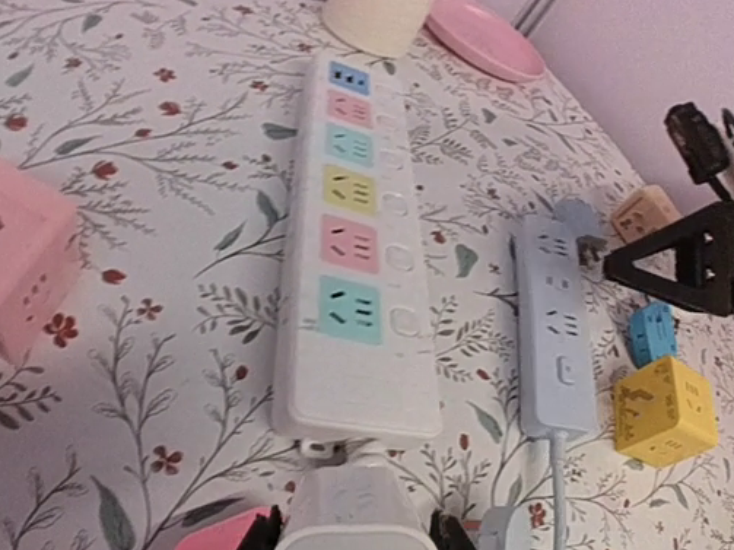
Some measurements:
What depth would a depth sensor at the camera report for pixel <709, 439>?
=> roughly 28.3 cm
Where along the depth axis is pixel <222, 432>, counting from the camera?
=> roughly 21.3 cm
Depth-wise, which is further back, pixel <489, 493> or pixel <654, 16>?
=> pixel <654, 16>
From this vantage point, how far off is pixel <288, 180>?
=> roughly 32.0 cm
